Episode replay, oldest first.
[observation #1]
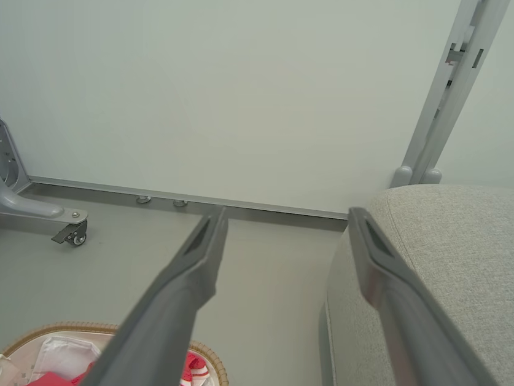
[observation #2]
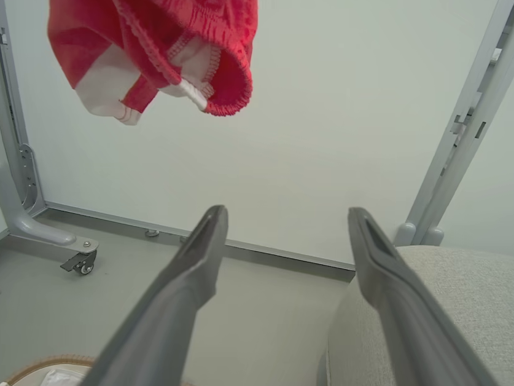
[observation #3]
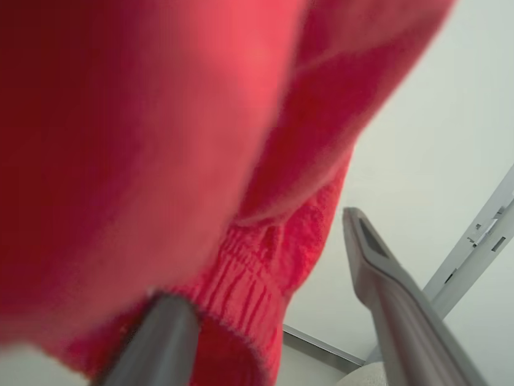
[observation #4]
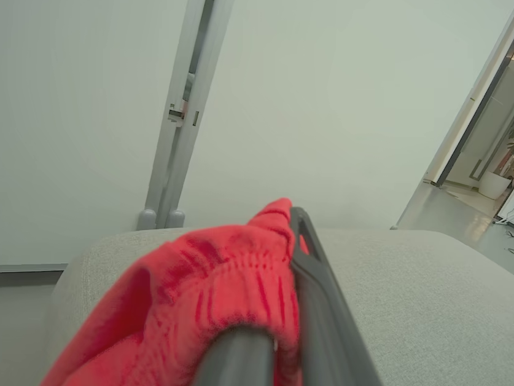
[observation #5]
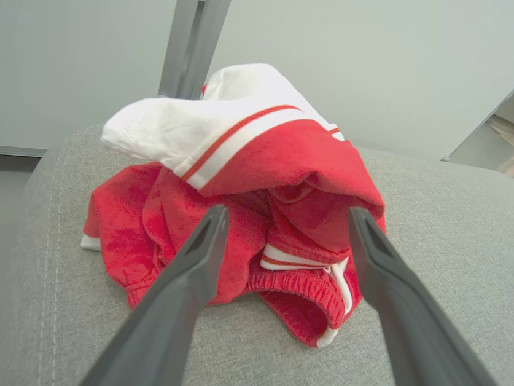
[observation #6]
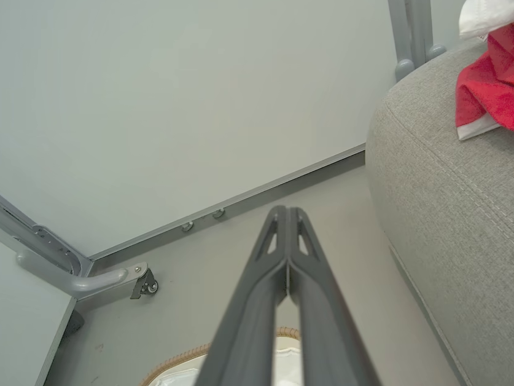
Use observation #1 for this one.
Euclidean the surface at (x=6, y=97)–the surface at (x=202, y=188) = 49 centimetres
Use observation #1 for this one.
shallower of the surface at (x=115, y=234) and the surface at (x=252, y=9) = the surface at (x=252, y=9)
